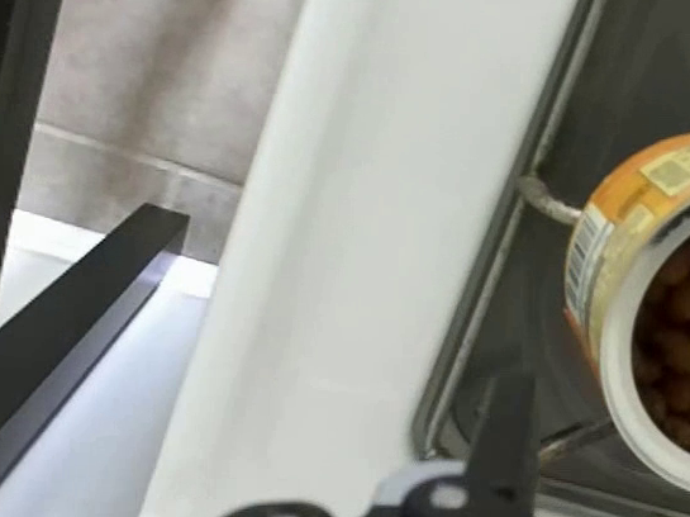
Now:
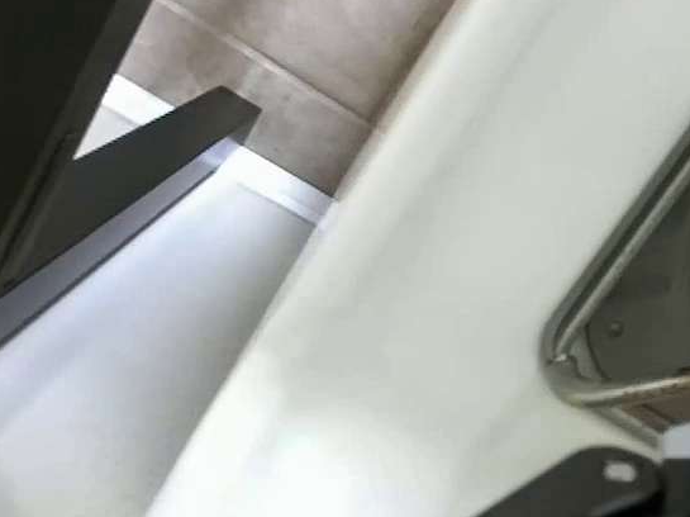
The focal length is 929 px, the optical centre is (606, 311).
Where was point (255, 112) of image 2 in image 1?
[183, 220]
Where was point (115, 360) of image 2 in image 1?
[87, 506]
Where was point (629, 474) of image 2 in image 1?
on the gripper
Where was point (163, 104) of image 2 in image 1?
[94, 234]
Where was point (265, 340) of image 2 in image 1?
[150, 506]
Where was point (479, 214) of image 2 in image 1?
[316, 346]
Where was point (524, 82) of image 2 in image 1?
[322, 222]
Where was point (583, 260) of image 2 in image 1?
[428, 360]
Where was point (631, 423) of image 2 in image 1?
hidden
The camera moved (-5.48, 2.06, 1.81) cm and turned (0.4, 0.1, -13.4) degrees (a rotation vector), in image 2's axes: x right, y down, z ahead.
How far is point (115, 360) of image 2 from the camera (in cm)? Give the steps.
Same point in image 1: (87, 506)
Lens distortion: small
Without the rotation = (87, 506) rotated by (-0.4, -0.1, 13.4) degrees = (52, 387)
Shift in x = 52 - 115 = -63 px
Pixels from centre = 52 - 606 = -554 px
Depth = (focal length * move right - pixels from centre * move ahead) / shift = (929 * (-5.48) - (-554) * 1.81) / (-63) = (-5090.92 - (-1002.74)) / (-63) = -4088.18 / (-63) = 64.9 cm
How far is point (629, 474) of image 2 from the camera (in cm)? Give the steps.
Same point in image 1: it moves with the camera, so can't triangulate
Estimated depth ≈ 11.8 cm
